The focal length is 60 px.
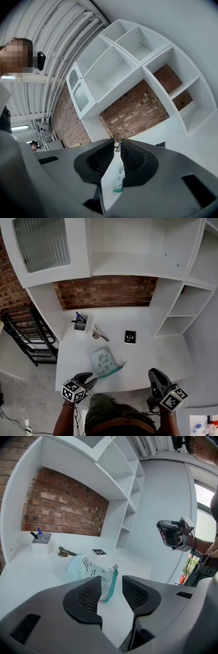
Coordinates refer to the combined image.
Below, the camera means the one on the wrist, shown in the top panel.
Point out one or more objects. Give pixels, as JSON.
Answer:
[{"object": "pouch", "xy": [119, 170]}]

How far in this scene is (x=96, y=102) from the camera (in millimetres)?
508

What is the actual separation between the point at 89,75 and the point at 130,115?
61.2cm

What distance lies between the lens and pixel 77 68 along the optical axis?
2.071 ft

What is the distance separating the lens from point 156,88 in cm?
35.7

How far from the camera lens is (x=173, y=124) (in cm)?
38.6

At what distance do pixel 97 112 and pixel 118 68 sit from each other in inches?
21.40

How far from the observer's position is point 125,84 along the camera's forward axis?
45.1cm

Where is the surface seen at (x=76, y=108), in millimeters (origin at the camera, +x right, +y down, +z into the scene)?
(-345, -11, 667)

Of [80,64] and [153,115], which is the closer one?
[153,115]

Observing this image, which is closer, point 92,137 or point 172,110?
point 172,110

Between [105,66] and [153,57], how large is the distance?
18.17 inches

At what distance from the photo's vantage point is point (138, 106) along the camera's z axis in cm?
63.9

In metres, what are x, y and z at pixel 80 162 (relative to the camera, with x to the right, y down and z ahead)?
(-0.028, 0.049, 0.048)

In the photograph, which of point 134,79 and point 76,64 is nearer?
point 134,79

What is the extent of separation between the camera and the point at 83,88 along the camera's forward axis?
1.900 feet

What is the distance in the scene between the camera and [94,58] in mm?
731

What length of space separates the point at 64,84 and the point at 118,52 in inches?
66.05
